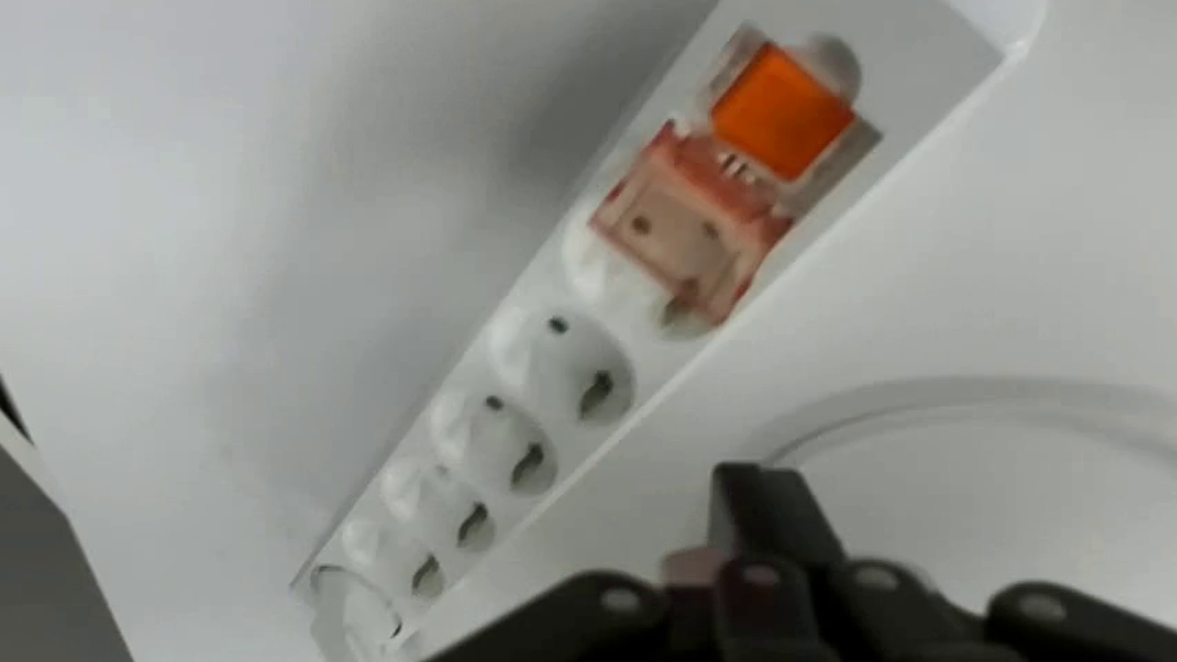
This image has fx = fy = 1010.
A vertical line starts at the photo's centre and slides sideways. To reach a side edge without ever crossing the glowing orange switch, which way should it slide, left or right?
Left.
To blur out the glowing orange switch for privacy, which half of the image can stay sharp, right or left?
Left.
